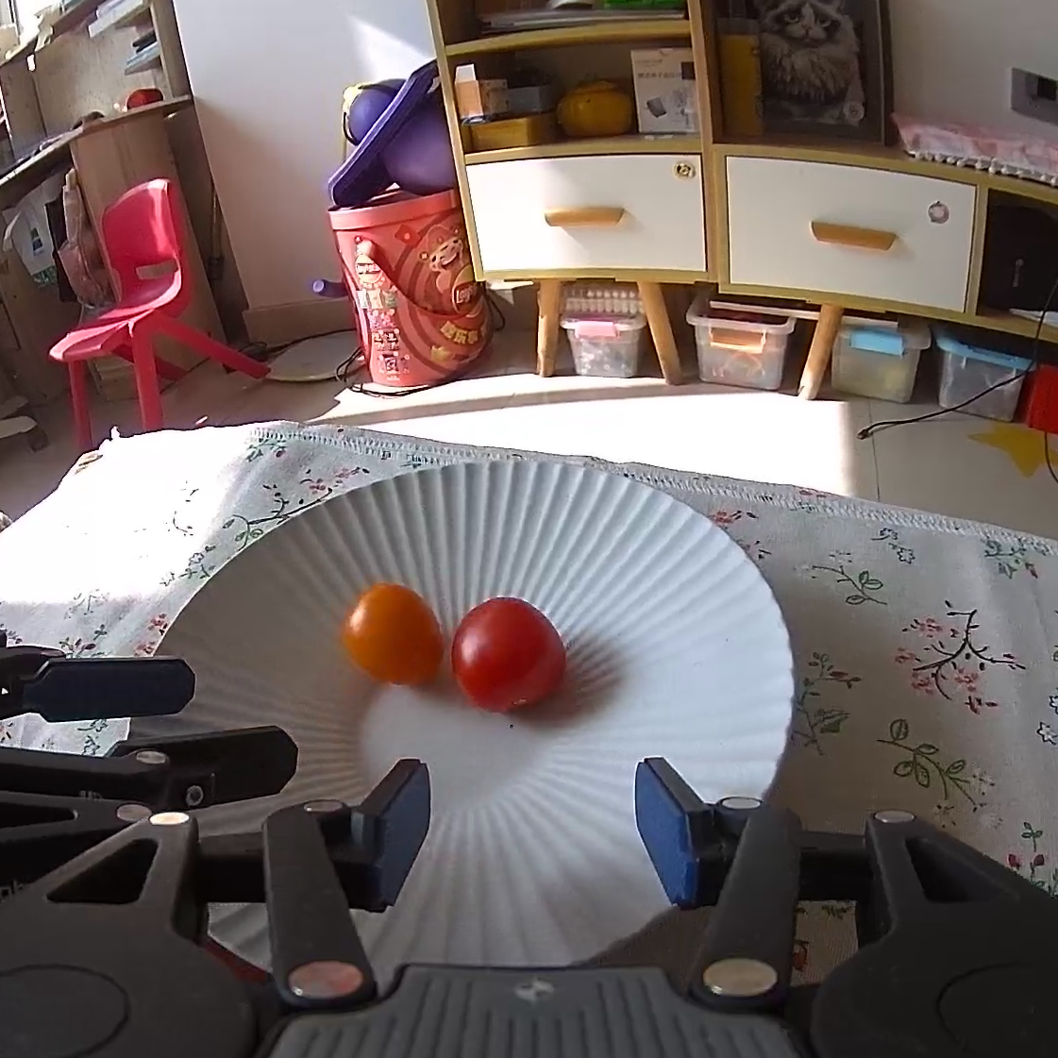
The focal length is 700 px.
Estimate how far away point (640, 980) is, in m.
0.057
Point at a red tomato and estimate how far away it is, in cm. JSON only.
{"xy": [508, 648], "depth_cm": 22.3}
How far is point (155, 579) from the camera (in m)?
0.329
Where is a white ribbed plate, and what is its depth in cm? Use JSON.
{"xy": [534, 866], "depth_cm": 17.8}
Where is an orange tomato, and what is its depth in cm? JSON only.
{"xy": [393, 636], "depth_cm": 23.4}
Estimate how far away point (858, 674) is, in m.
0.241
